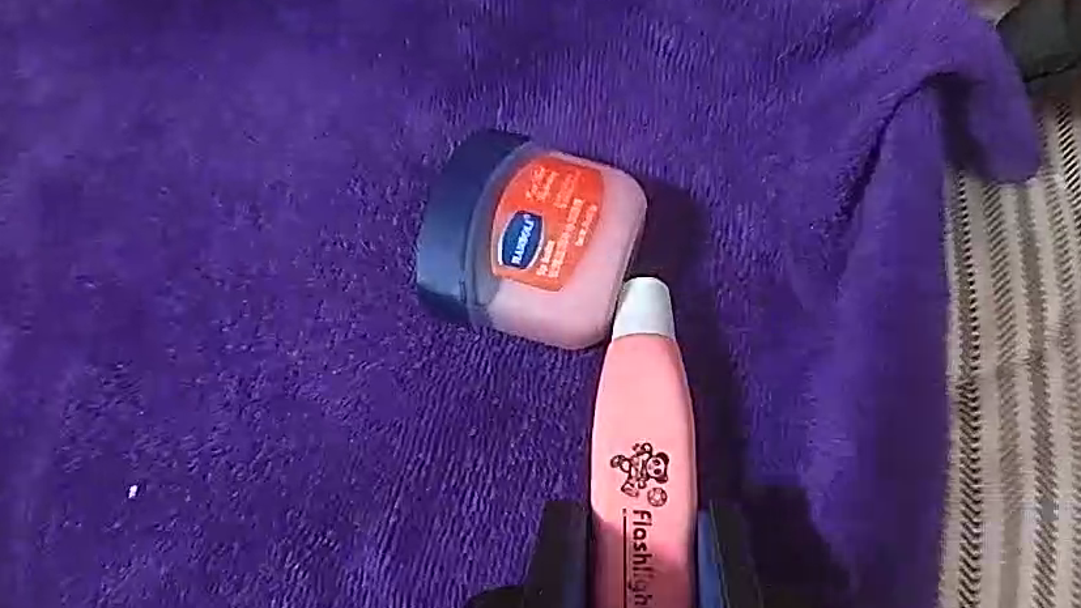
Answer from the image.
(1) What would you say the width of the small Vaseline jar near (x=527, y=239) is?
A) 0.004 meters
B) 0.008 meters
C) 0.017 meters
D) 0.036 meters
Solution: D) 0.036 meters
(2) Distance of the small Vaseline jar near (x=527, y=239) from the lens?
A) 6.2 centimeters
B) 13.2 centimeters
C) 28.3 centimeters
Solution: B) 13.2 centimeters
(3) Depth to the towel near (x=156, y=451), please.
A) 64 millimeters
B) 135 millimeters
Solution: B) 135 millimeters
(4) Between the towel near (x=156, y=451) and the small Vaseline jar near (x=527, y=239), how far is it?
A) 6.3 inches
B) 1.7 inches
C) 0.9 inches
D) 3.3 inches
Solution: D) 3.3 inches
